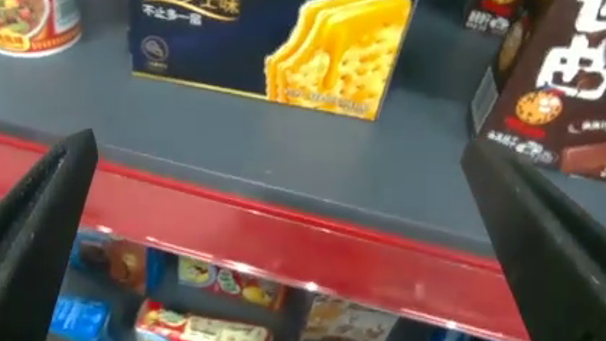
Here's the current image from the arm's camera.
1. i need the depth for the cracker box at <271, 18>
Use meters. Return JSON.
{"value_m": 0.263}
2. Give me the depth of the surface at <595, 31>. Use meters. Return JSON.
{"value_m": 0.246}
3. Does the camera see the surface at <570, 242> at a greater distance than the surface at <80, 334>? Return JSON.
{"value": false}
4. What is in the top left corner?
It is a round food container with a picture of food on it.
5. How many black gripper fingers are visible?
Two gripper fingers
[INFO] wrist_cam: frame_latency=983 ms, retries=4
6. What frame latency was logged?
983 ms
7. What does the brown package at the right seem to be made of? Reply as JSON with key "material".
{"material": "cardboard"}
